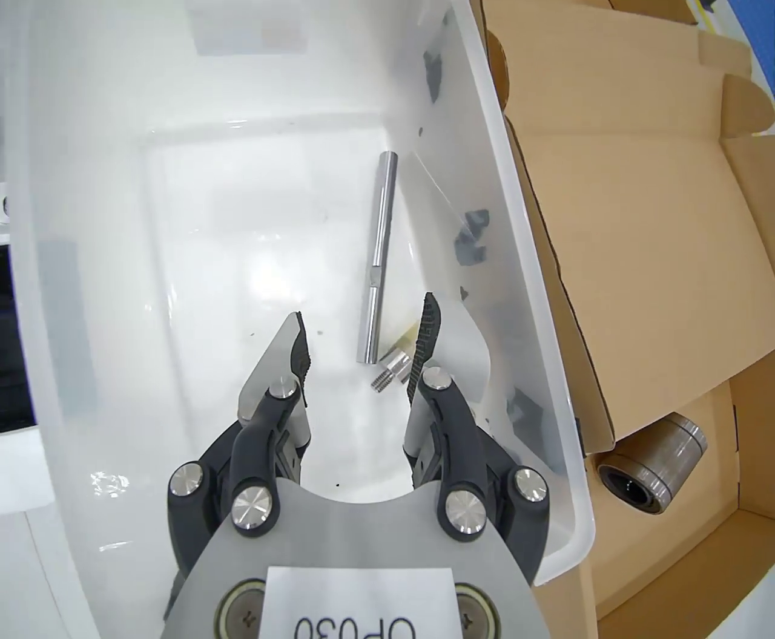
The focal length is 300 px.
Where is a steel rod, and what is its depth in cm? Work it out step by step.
Location: (379, 253)
Edges: (366, 364), (388, 150)
Size in the image = sqrt((388 - 366)^2 + (364 - 150)^2) = 215 px
True size: about 15.5 cm
Depth = focal length * true size / size in the image = 300 * 15.5 / 215 = 21.6 cm
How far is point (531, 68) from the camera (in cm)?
18.4
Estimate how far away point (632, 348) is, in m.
0.182
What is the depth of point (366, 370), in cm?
20.4
